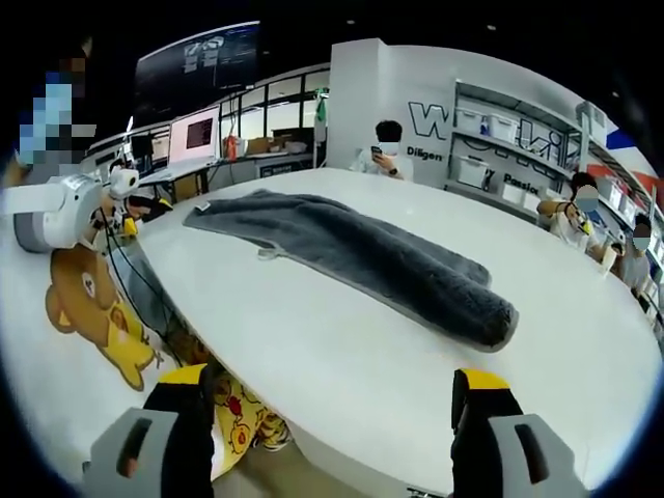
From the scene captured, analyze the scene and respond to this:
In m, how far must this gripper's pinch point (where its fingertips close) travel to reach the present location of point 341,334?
0.106

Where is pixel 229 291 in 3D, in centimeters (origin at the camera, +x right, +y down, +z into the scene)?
(-14.6, 3.5, 28.1)

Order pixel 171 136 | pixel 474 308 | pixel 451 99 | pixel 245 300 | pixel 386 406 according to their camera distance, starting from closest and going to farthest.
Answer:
pixel 386 406, pixel 474 308, pixel 245 300, pixel 171 136, pixel 451 99

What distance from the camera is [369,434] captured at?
138mm

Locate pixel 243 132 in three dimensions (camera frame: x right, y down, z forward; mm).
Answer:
(-2177, -3196, 4192)

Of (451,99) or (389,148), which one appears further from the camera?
(451,99)

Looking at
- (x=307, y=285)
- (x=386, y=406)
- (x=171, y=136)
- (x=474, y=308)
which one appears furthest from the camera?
(x=171, y=136)

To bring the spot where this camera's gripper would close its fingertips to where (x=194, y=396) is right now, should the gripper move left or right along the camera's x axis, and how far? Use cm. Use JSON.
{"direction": "left", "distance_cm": 6.9}

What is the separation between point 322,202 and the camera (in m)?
0.537

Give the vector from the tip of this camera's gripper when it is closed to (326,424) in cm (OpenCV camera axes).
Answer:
(-1.8, 7.5, 1.7)

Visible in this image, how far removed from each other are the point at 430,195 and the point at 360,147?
2.051m

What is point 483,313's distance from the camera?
0.601 ft

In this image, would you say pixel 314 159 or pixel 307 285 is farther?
pixel 314 159

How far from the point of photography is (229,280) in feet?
0.983

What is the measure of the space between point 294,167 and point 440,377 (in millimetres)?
2782

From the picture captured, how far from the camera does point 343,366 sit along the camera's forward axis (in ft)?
0.645

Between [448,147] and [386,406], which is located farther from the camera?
[448,147]

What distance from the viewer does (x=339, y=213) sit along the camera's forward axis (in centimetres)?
42.4

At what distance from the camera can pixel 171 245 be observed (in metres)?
0.387

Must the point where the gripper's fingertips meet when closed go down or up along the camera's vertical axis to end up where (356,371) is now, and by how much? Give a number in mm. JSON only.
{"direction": "down", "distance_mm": 46}

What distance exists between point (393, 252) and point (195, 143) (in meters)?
0.914

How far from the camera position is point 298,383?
17.8cm

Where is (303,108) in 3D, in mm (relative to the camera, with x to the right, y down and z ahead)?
(-577, -2933, 3277)

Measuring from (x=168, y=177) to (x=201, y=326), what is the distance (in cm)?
61.3

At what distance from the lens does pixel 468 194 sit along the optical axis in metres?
2.045

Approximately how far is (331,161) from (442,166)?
1462mm

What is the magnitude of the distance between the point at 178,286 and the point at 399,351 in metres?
0.322
